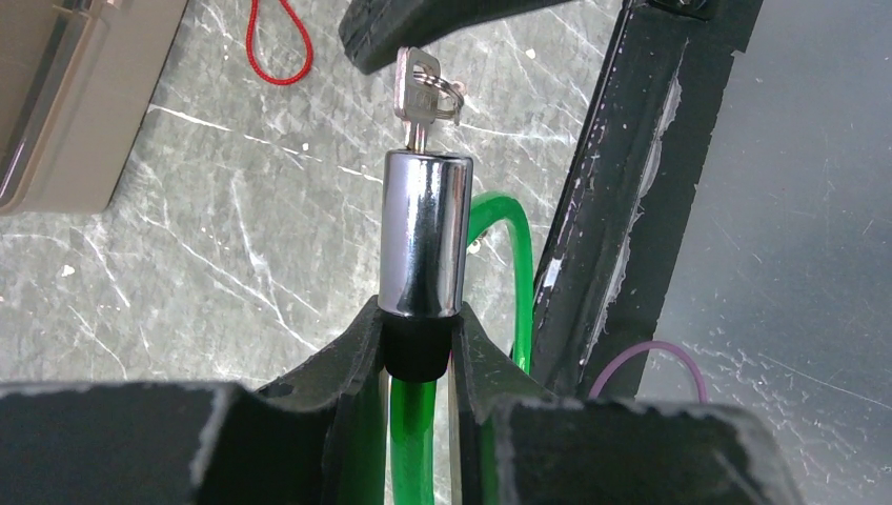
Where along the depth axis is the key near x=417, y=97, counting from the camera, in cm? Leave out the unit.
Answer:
10.5
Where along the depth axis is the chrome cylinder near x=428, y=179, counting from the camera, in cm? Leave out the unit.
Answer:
10.2
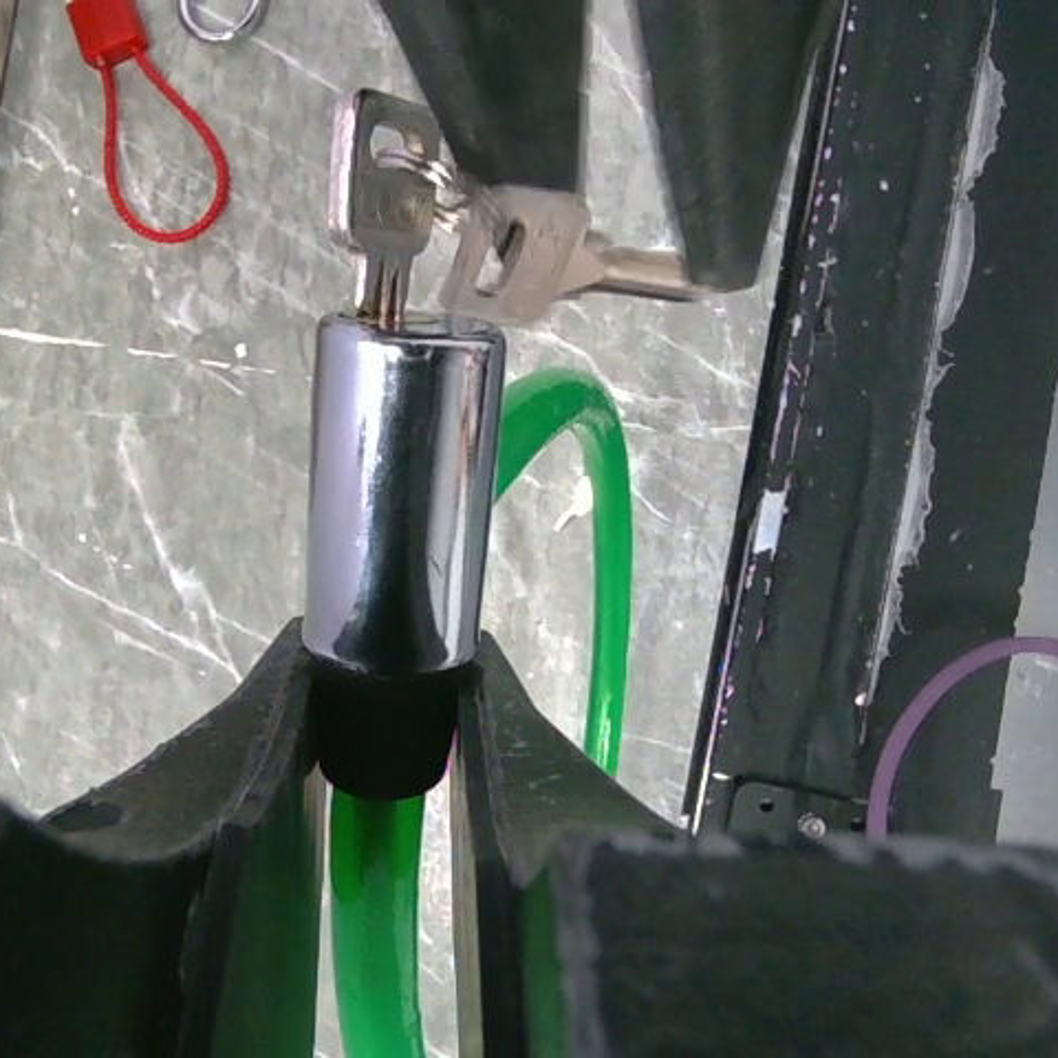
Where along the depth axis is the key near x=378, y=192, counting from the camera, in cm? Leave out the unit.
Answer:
10.3
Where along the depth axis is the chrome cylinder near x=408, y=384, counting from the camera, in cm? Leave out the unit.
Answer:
10.0
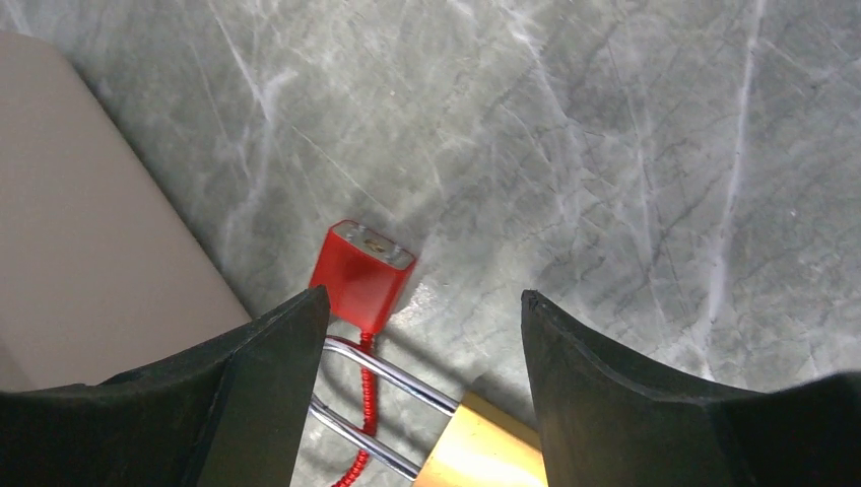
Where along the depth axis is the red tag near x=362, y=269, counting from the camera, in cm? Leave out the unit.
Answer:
15.9
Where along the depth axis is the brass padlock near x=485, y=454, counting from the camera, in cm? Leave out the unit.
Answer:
16.2
